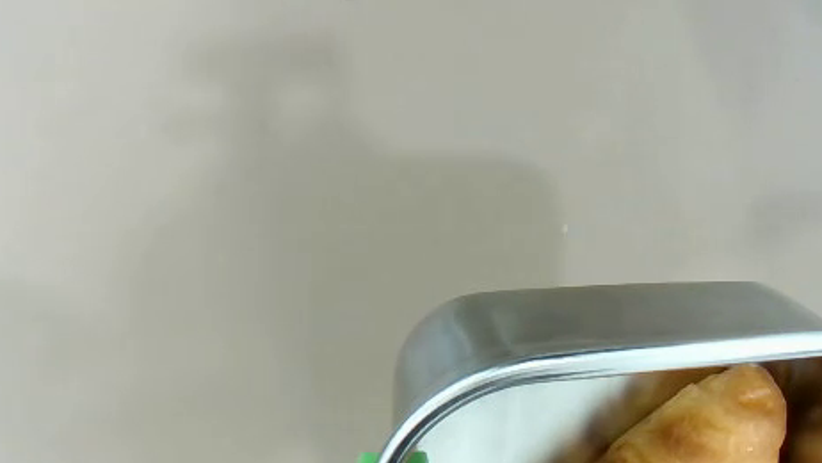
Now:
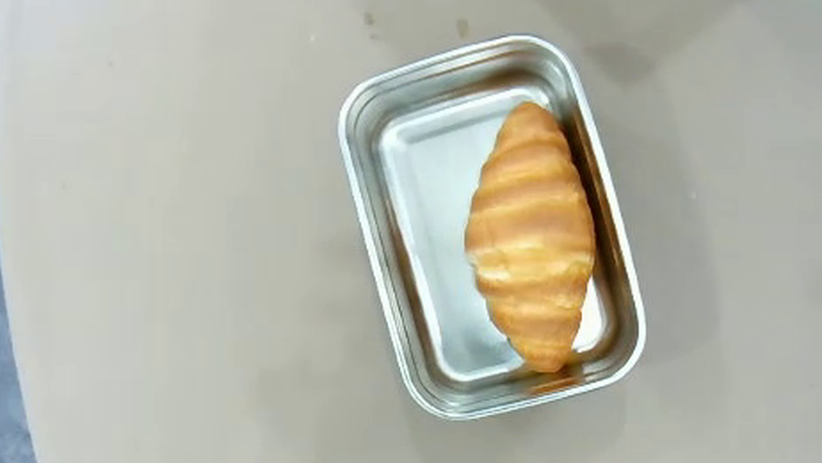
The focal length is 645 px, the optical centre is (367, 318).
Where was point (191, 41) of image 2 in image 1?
out of view
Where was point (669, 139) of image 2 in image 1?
[555, 164]
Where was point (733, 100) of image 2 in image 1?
[638, 136]
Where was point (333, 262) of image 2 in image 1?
[161, 231]
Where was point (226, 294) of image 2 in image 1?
[46, 247]
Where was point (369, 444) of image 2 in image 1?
[182, 420]
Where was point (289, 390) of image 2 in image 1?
[104, 356]
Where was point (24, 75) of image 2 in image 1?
out of view
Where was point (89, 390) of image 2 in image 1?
out of view
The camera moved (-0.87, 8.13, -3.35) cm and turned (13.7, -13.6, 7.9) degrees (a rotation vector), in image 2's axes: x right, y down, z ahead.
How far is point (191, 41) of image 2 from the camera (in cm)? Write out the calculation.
Match in image 1: out of view, so can't triangulate
Depth ≈ 40.4 cm
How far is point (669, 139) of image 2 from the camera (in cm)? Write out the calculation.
Match in image 1: (555, 164)
Lens distortion: too large to triangulate
Depth ≈ 34.2 cm
